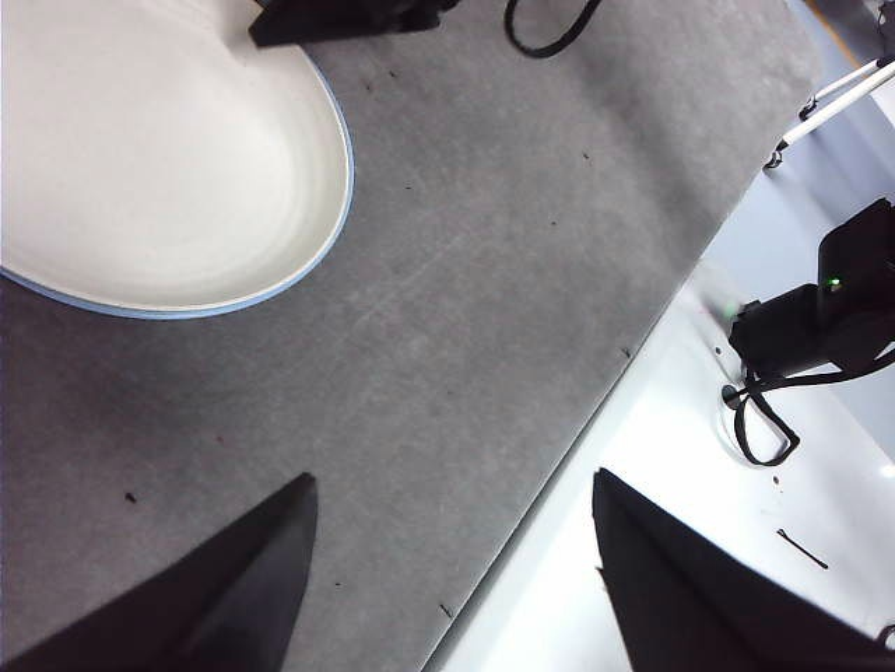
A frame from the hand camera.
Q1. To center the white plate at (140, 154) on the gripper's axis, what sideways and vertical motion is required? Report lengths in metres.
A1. Aligning the claw with the white plate at (140, 154) in the gripper frame takes 0.155 m to the left and 0.045 m up.

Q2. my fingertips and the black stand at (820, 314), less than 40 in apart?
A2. yep

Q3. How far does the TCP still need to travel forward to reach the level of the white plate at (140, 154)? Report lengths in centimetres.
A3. Estimated 21.5 cm.

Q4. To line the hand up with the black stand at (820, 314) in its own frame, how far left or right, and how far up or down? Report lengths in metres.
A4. Move 0.267 m to the right and 0.079 m down.

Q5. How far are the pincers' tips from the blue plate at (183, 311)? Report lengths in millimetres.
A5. The blue plate at (183, 311) is 184 mm away.

